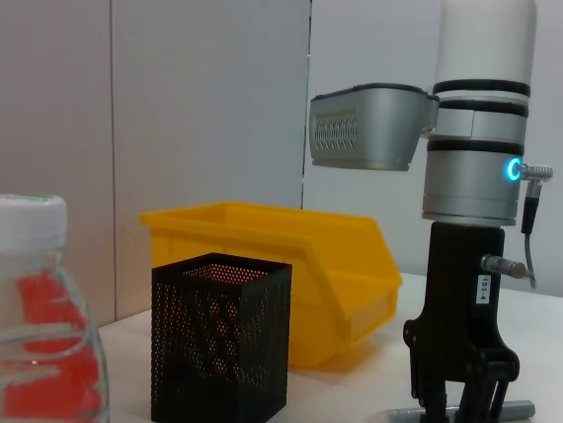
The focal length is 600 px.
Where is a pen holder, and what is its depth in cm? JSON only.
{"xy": [220, 306], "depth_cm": 38.3}
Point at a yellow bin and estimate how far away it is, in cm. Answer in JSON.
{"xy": [346, 276], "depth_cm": 61.4}
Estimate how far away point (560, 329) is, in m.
0.664
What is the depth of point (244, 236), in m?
0.508
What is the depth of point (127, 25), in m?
0.587
